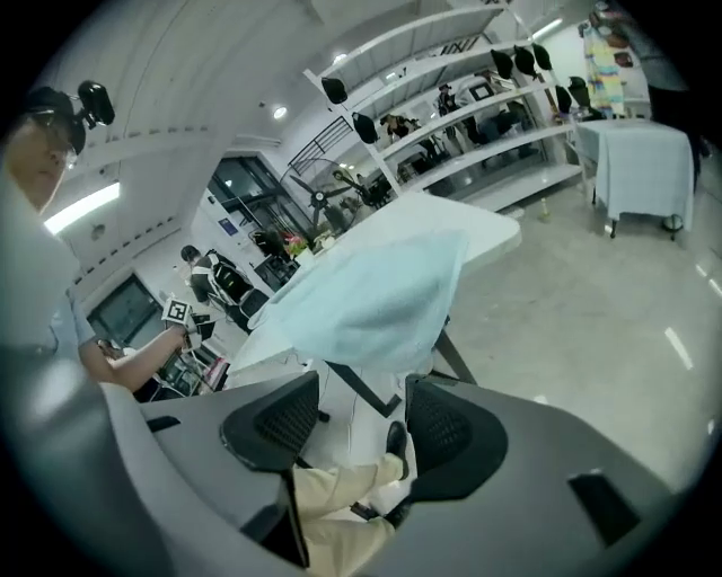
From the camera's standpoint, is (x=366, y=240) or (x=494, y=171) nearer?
(x=366, y=240)

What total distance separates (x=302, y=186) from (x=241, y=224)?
11.912 ft

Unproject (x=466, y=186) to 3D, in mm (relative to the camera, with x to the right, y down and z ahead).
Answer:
(1226, -1249, 1637)

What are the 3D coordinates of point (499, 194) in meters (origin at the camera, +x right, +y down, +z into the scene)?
(1.375, -0.986, 1.300)

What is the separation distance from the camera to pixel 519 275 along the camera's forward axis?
2.776 ft

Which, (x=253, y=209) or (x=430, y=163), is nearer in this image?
(x=430, y=163)

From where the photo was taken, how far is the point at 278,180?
5.53m

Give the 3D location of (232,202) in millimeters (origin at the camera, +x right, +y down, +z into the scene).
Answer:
(-3407, -2377, 3551)

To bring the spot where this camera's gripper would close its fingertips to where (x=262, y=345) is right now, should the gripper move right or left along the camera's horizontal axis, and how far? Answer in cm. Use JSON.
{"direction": "left", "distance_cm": 23.3}

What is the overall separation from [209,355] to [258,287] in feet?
4.86

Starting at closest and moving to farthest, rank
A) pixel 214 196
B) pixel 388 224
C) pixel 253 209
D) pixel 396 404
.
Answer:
1. pixel 388 224
2. pixel 396 404
3. pixel 214 196
4. pixel 253 209

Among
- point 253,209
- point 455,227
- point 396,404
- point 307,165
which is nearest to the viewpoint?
point 455,227

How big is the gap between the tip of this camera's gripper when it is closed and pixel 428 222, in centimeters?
30.8

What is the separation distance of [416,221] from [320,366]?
134.9 cm

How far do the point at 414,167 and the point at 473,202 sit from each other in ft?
4.71

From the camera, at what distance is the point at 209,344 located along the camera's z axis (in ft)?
6.90

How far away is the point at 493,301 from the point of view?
0.87m

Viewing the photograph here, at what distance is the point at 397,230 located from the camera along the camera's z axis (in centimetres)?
38.2

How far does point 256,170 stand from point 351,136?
12.098ft

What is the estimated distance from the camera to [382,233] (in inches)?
16.90

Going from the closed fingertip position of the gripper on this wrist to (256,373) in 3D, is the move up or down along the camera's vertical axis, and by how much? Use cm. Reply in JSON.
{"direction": "down", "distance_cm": 108.7}

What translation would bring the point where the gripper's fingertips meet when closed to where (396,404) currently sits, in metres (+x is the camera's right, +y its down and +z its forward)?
(0.181, 0.516, 0.663)

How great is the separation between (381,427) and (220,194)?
5.68 meters

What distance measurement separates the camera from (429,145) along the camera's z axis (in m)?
2.04

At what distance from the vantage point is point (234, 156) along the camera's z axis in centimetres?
391.9

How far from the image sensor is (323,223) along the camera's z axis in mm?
1581

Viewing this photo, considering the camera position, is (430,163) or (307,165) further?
(430,163)
